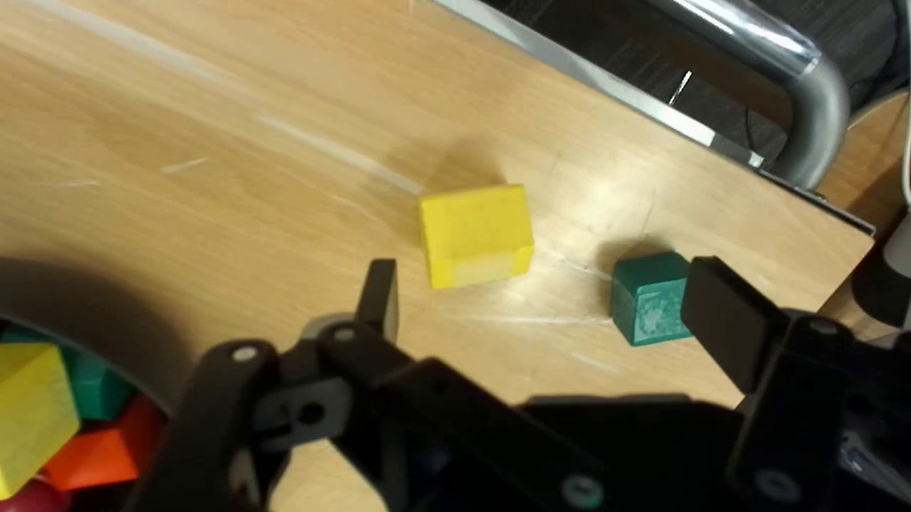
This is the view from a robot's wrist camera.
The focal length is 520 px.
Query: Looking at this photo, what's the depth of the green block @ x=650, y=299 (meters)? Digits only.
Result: 0.233
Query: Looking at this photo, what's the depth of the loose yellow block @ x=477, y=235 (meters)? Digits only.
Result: 0.194
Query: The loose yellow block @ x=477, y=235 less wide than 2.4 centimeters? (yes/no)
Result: No.
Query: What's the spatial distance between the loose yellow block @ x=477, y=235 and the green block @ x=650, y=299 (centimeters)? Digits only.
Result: 9.2
